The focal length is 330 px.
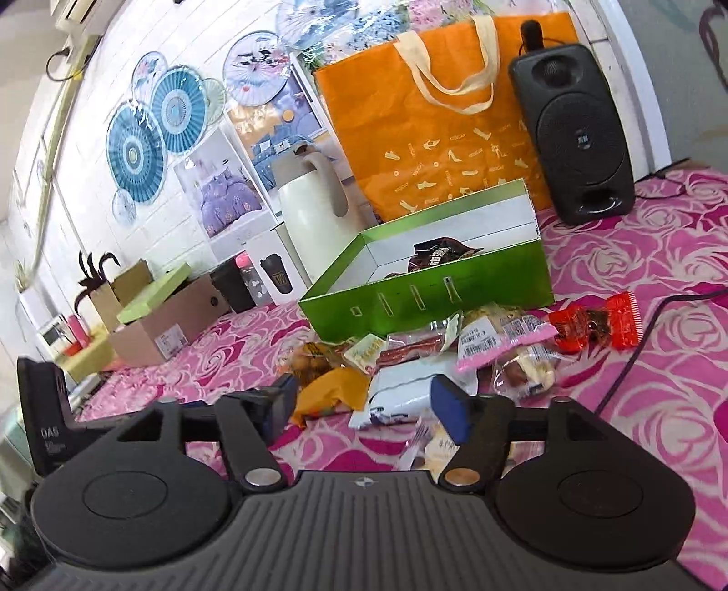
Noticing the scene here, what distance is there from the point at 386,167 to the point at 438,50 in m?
0.208

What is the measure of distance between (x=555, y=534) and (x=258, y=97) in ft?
2.373

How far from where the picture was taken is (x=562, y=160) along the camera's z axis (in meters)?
0.339

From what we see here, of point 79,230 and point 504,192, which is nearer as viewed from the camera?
point 504,192

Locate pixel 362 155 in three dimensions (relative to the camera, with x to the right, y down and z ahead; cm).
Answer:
(-0.5, -21.7, 49.8)

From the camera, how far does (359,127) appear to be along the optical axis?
468mm

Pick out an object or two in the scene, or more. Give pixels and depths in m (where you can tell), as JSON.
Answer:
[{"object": "black cable", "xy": [636, 354]}, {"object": "black speaker", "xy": [573, 136], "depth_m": 0.317}, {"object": "orange packet", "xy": [330, 391], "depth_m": 0.291}, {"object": "cardboard box", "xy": [164, 322], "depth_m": 0.695}, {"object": "white packet", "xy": [401, 391], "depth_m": 0.257}, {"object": "green box", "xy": [428, 299], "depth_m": 0.329}]

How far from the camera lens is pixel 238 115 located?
23.48 inches

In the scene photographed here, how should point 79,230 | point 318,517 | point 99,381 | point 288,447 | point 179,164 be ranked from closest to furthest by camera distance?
1. point 318,517
2. point 288,447
3. point 179,164
4. point 99,381
5. point 79,230

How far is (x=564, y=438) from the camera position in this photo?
63mm

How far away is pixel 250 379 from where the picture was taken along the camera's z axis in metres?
0.422

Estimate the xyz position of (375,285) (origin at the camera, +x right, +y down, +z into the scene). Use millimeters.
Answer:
(10, -9, 343)

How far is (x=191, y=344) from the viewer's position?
27.61 inches

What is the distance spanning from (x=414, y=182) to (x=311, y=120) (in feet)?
0.788

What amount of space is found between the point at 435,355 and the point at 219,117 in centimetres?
66.2

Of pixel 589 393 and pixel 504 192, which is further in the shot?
pixel 504 192

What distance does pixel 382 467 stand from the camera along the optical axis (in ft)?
0.717

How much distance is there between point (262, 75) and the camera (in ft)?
1.767
